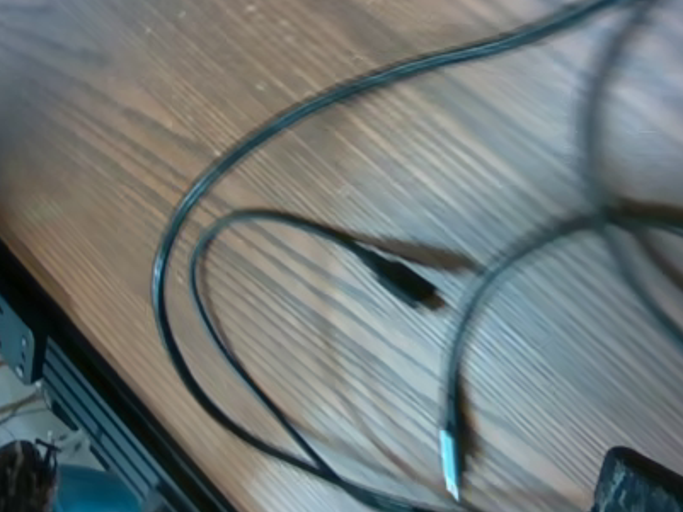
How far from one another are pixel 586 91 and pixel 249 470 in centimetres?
27.2

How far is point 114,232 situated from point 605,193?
0.266m

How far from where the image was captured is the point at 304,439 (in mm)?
286

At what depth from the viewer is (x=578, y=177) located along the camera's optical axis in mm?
168

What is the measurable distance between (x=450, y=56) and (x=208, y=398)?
0.238m

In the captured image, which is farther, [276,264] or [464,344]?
[276,264]

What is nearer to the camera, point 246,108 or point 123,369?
point 246,108

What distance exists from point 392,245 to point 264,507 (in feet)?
0.675

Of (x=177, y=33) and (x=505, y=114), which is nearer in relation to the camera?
(x=505, y=114)

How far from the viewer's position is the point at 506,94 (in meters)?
0.172

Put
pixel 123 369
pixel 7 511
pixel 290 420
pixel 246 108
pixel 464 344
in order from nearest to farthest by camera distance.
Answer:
pixel 7 511 → pixel 464 344 → pixel 246 108 → pixel 290 420 → pixel 123 369

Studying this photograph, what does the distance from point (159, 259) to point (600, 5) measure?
0.241m

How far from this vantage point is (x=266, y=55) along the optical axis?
22.0 centimetres

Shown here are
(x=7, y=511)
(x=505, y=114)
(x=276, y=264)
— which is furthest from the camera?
(x=276, y=264)

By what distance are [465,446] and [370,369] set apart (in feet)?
0.166

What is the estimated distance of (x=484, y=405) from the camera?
8.42 inches

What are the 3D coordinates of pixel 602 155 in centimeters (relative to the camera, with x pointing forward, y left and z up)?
(16.2, -7.6, 2.9)

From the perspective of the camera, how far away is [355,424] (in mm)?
259

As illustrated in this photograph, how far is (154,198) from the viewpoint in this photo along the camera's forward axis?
29.2 centimetres

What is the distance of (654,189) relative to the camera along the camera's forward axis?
0.157 meters

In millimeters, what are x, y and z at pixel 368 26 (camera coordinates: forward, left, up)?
(191, -9, 79)

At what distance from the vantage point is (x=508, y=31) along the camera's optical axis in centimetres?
16.6

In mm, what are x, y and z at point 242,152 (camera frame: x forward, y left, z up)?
(244, 44, 46)
